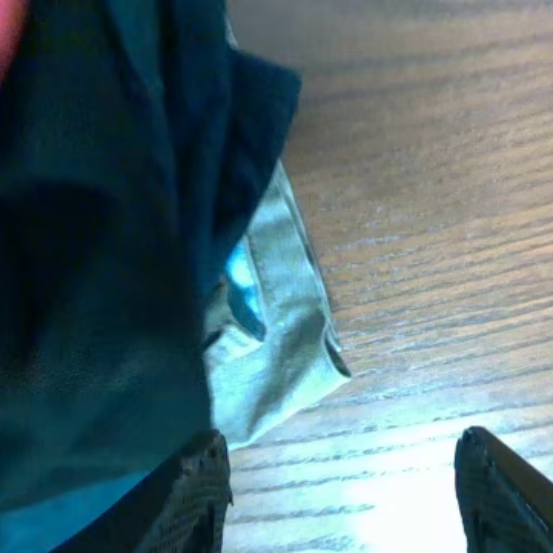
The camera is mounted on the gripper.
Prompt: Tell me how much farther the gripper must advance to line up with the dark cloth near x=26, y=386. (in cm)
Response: About 2.4 cm.

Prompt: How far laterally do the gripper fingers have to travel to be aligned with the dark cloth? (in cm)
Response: 7.5 cm left.

